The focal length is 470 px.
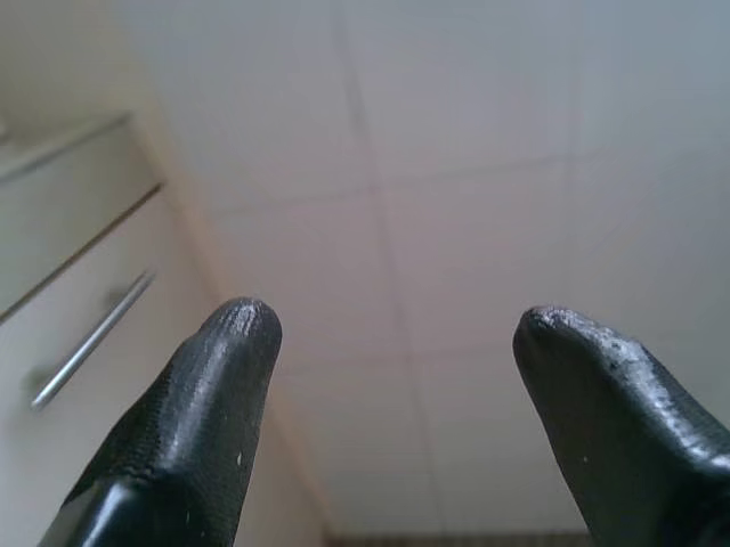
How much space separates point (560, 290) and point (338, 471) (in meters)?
0.505

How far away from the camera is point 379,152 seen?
1.628ft

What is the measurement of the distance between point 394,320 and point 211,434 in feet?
1.838

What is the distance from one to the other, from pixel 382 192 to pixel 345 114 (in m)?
0.093

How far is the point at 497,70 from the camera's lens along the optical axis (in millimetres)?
442

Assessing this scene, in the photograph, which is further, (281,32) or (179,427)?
(281,32)

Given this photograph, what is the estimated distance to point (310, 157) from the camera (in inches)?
19.95

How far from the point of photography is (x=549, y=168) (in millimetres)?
487

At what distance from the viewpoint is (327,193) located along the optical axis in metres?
0.527

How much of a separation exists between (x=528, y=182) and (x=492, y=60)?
13.2 centimetres

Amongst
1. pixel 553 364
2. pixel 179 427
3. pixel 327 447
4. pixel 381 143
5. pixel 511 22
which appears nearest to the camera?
pixel 179 427

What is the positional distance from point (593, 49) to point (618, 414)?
0.459 meters

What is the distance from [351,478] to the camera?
823 mm

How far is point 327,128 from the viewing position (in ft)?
1.600

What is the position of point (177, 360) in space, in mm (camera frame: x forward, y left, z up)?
(72, 29, -14)

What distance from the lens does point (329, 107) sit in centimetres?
47.7

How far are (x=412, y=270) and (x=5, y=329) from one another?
15.73 inches

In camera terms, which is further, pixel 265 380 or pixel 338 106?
pixel 338 106

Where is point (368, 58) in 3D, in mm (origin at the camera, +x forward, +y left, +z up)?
(448, -1, 207)

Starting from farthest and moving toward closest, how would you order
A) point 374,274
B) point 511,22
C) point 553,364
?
point 374,274 → point 511,22 → point 553,364

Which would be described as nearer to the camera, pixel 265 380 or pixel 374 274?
pixel 265 380

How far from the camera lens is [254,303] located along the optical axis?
9.6 cm

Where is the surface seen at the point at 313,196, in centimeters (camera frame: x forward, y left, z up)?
(53.1, 6.2, 8.7)
